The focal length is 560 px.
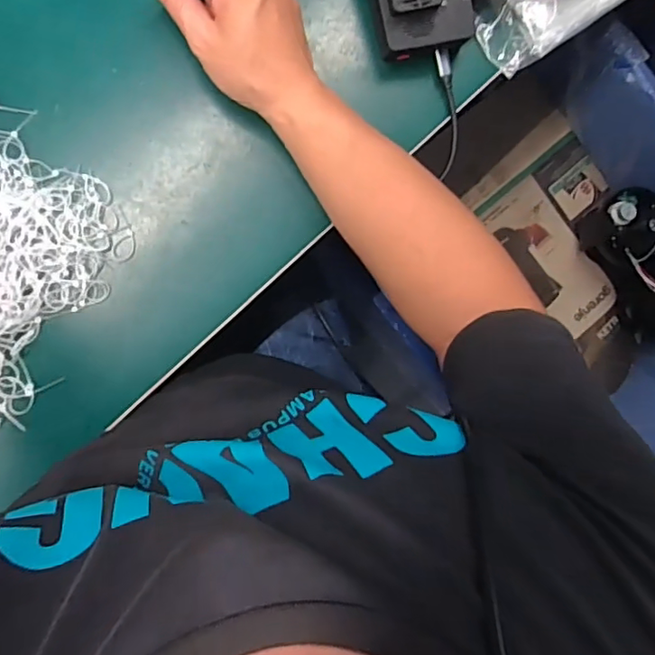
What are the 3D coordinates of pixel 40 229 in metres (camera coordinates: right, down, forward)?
(-0.199, -0.070, 0.401)

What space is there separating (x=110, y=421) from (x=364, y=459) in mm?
234

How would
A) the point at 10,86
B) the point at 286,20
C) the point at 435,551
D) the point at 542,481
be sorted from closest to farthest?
the point at 435,551, the point at 542,481, the point at 286,20, the point at 10,86

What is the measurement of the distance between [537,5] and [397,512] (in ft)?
1.330

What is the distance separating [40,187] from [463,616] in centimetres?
37.7

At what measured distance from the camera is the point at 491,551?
0.731ft

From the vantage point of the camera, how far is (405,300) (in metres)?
0.416

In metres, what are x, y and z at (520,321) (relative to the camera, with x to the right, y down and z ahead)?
(0.132, -0.005, 0.374)

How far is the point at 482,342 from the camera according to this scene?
1.192 ft

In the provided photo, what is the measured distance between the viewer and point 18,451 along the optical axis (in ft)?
1.388

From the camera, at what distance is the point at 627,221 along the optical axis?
0.730 meters

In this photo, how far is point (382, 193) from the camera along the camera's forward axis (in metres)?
0.386

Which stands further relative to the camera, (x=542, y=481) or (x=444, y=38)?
(x=444, y=38)

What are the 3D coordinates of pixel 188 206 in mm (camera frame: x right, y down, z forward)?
(-104, -94, 426)

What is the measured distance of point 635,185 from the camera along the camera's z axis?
0.761 m

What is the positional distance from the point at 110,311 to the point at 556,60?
25.42 inches

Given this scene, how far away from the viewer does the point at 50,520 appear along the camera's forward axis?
28.2 cm

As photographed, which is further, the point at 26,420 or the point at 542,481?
the point at 26,420

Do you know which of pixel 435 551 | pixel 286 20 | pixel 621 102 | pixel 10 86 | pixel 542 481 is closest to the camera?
pixel 435 551

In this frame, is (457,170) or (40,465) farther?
(457,170)

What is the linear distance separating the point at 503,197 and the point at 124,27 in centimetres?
57.6

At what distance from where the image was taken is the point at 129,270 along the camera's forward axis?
0.424 metres

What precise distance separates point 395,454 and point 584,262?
0.660m
